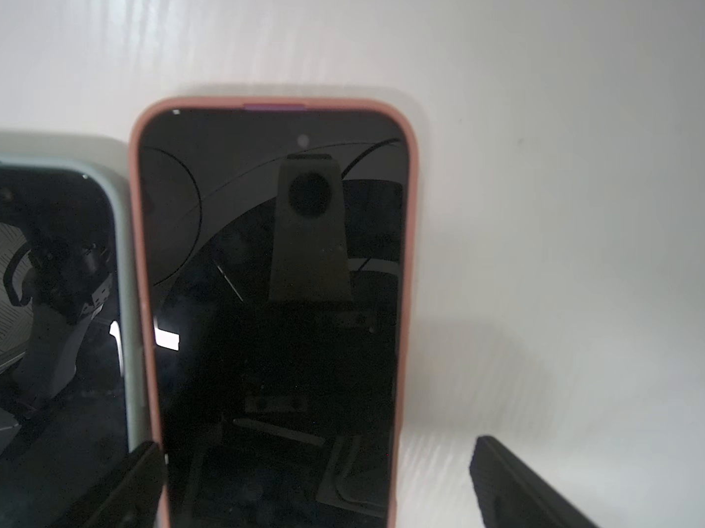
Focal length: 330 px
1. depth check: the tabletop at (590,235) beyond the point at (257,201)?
Yes
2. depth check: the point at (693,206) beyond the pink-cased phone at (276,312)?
Yes
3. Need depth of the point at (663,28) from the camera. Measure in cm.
10.4 cm
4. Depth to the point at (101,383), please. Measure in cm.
8.8 cm
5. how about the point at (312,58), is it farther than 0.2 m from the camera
No
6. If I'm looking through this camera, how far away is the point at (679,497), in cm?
13.4 cm
